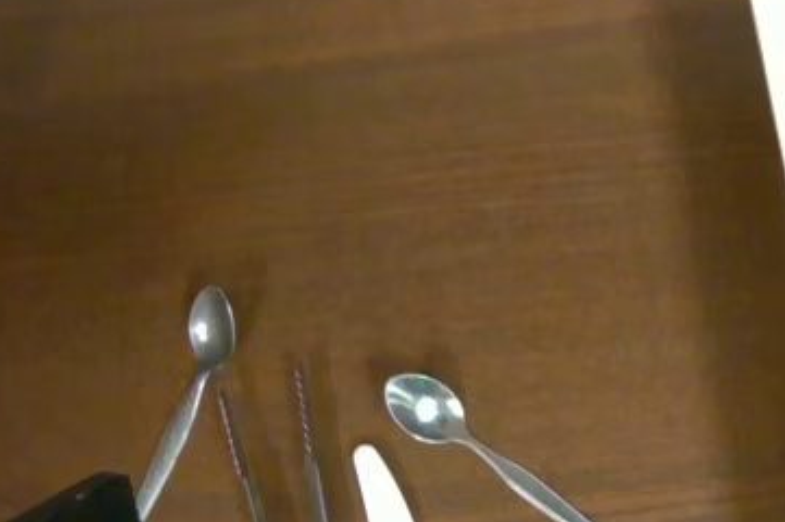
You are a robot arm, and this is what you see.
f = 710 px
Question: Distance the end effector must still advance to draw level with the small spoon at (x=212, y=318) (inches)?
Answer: 9.2

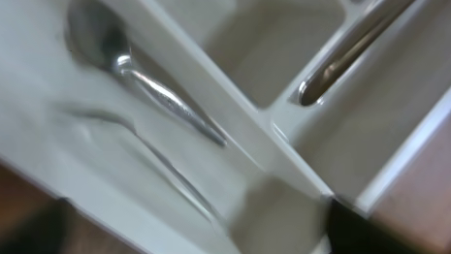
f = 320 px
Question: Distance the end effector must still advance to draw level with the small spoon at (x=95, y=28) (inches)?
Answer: 4.1

